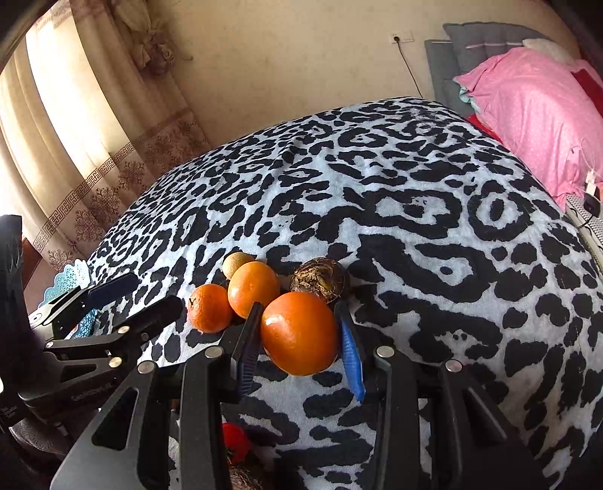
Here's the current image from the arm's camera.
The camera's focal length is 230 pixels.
Q1. What depth would a depth sensor at the camera report for the spot at x=248, y=440 in inches?
A1. 4.0 inches

Q2. So how far away from us is the spot at x=462, y=88 in this picture in inches?
A2. 34.4 inches

Q3. Of the spot at x=479, y=221 and the spot at x=164, y=184, which sits deeper in the scene?
A3. the spot at x=164, y=184

Q4. Which one is less deep in the scene, the spot at x=348, y=421 or the spot at x=180, y=117?
A4. the spot at x=348, y=421

Q5. For this image, determine the depth of the spot at x=427, y=316. In inches, please.
A5. 4.9 inches

Q6. Can you measure the spot at x=348, y=421 to the spot at x=479, y=221 in inches?
A6. 7.0 inches

Q7. In three-dimensional space, how far apart are the spot at x=164, y=184 and the spot at x=462, y=88 in inches?
A7. 61.9 inches

